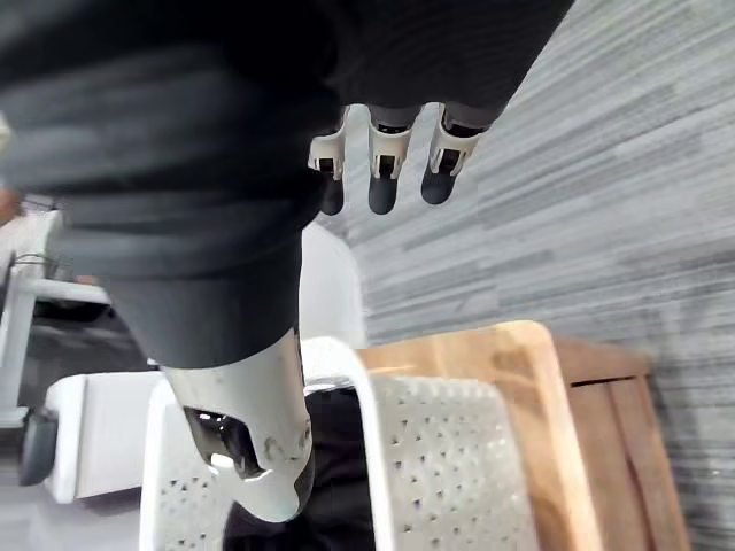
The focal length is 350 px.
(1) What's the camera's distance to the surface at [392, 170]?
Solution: 176 mm
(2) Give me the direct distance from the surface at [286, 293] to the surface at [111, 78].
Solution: 43 mm
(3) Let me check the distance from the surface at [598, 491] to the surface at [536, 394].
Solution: 75 mm
